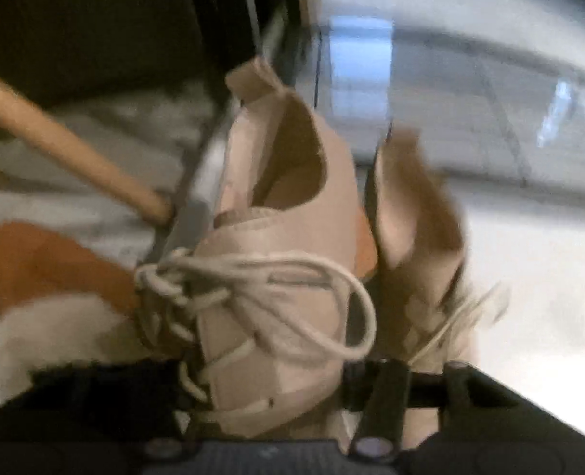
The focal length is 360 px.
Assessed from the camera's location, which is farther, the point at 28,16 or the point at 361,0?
the point at 361,0

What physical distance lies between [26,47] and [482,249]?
0.629 meters

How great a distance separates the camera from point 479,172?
366 mm

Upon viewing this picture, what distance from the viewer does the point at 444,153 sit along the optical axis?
0.385 m

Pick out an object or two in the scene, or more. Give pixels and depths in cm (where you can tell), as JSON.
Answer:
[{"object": "tan lace-up shoe", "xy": [279, 238]}, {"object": "orange fur-lined slipper", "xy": [44, 267]}, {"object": "wooden chair leg", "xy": [19, 118], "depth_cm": 21.7}]

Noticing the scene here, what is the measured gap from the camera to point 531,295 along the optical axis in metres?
0.278

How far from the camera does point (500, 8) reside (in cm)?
74.7

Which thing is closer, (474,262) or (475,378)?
(475,378)

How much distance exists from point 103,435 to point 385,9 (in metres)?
0.874

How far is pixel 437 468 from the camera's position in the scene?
50mm

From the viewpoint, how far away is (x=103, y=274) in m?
0.210

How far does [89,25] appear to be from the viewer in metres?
0.341

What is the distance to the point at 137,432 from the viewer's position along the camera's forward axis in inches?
2.40

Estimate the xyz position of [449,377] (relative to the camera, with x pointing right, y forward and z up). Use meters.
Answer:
(0.044, 0.087, -0.038)

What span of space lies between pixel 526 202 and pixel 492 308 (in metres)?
0.148

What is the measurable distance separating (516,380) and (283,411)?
0.802 ft

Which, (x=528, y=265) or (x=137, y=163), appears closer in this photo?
(x=528, y=265)

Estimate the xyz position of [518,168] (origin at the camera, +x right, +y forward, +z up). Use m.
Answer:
(0.277, 0.368, 0.087)
